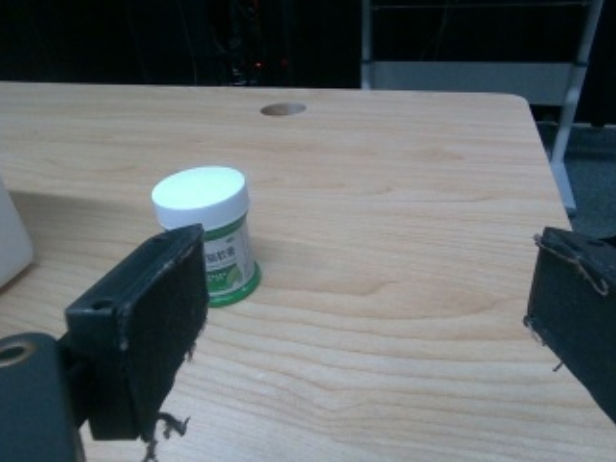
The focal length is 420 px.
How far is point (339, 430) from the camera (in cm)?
14.1
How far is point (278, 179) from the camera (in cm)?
30.8
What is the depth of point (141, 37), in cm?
205.0
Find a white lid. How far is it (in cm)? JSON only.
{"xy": [199, 197], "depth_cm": 17.4}
